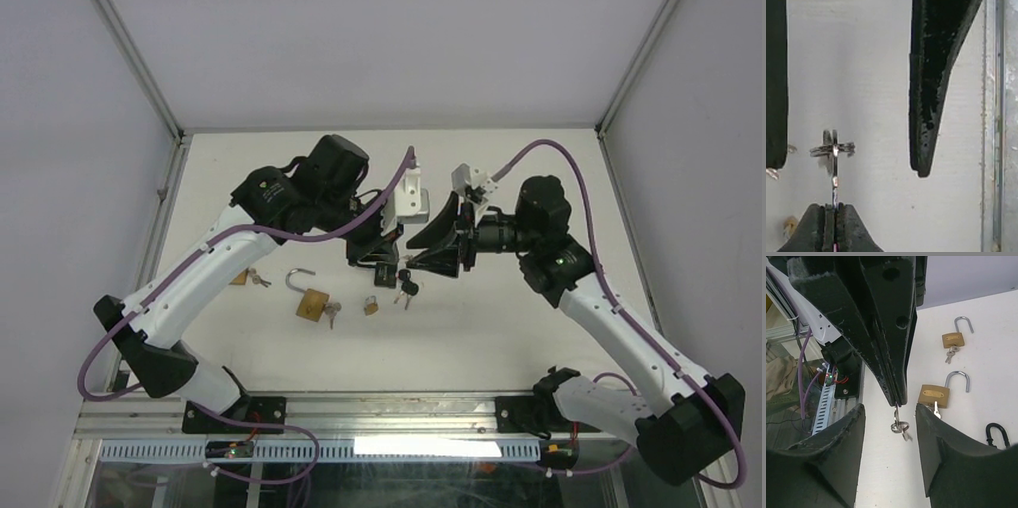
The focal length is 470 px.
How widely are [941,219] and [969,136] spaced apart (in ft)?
0.266

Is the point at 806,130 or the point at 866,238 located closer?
the point at 866,238

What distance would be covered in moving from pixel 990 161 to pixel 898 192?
90 mm

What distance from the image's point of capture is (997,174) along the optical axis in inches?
17.53

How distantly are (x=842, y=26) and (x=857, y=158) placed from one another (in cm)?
12.2

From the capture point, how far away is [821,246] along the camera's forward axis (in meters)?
0.101

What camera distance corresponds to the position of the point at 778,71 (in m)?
0.131

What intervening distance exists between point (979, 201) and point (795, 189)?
17.0cm

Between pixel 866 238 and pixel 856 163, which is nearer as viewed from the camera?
pixel 866 238

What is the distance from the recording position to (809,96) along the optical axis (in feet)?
1.387

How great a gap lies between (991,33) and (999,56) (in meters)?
0.022

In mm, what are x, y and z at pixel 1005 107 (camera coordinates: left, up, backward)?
(-104, 16, -451)

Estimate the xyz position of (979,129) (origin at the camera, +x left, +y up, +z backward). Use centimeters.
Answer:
(-7.9, -0.3, -44.3)

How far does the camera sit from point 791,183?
0.415m

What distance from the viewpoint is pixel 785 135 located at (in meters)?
0.136

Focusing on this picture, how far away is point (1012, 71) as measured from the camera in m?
0.454

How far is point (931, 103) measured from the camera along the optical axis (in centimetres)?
10.9

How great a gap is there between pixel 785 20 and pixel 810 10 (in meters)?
0.305

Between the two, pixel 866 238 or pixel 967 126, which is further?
pixel 967 126

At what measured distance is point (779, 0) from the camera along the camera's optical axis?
131 millimetres

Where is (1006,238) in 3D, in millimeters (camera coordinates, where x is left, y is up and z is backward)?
(-106, -105, -442)
